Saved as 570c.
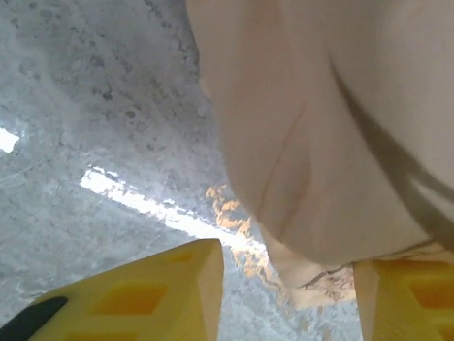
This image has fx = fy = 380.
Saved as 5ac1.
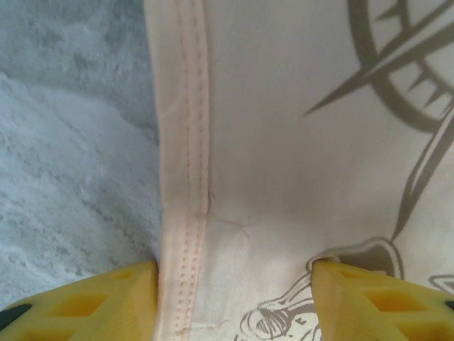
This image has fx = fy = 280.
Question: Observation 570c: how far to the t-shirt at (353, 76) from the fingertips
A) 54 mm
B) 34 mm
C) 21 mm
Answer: A) 54 mm

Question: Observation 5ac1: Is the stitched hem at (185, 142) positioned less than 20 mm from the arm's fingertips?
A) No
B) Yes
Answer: A) No

